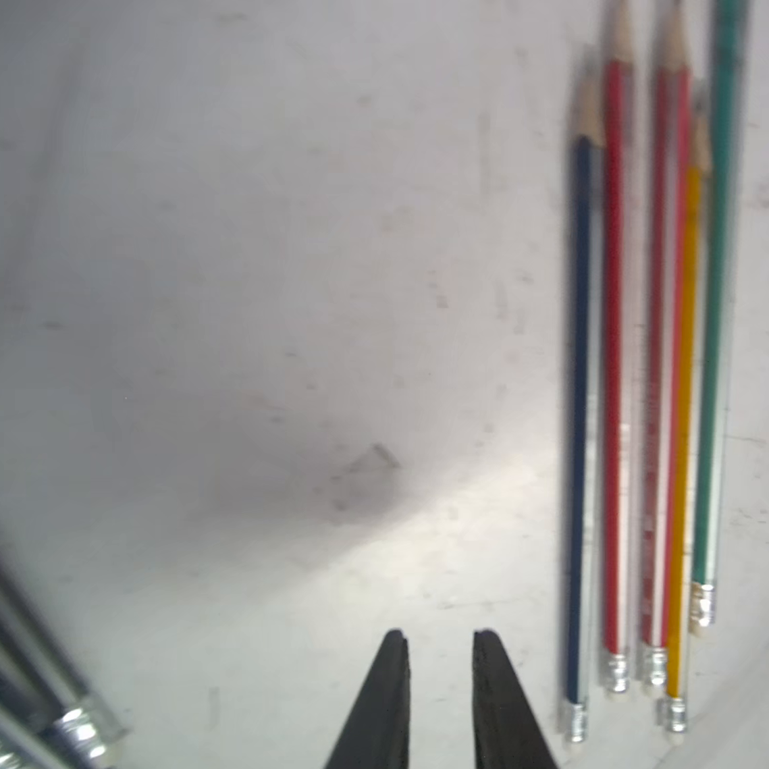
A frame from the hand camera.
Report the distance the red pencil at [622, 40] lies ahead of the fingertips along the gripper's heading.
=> 6.8 cm.
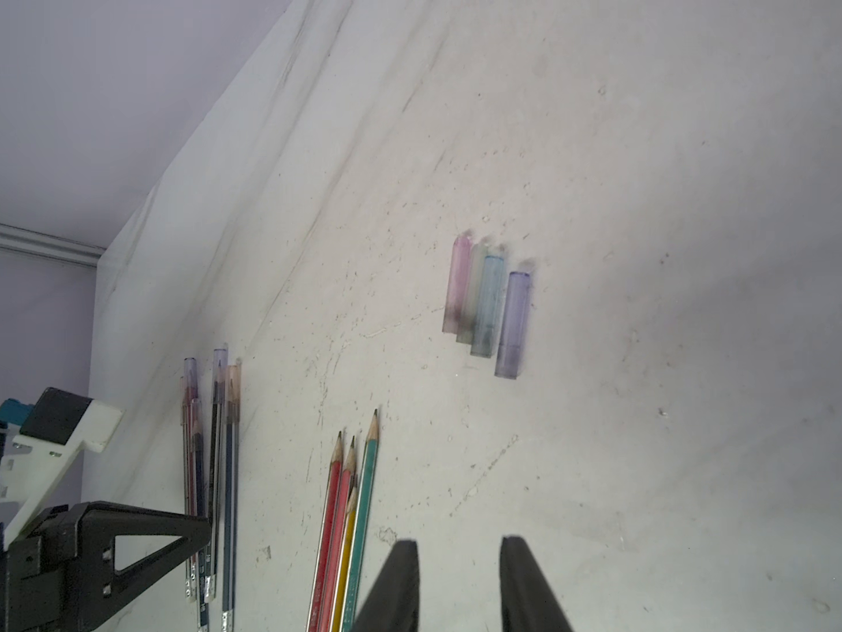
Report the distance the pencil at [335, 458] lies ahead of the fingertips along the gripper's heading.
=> 12.5 cm.
